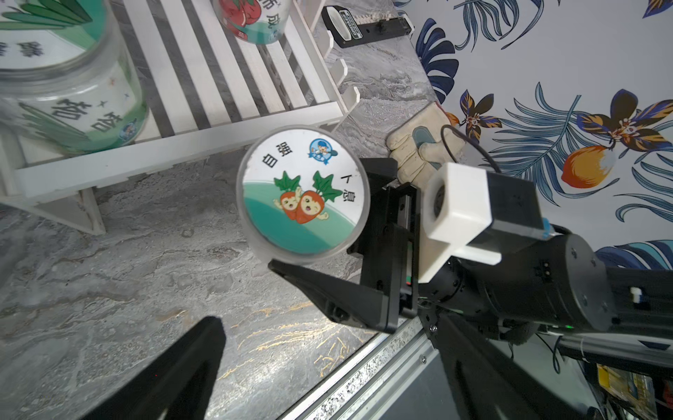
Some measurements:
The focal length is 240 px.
Let me know the depth of the spot at 307,148.
A. 16 cm
B. 27 cm
C. 9 cm
-> A
How far away does the spot at 352,94 sit from the point where this was shot?
A. 19 cm
B. 13 cm
C. 27 cm
D. 9 cm
-> C
When you look at this picture and think about how far things are from the camera, which would you say is nearer, the spot at 77,246 or the spot at 371,285?
A. the spot at 371,285
B. the spot at 77,246
-> A
Is it the spot at 308,326 or the spot at 291,44 that's closer to the camera?
A. the spot at 291,44
B. the spot at 308,326
-> A
If I'm looking through this camera, how far away is the spot at 92,222?
A. 26 cm
B. 18 cm
-> A
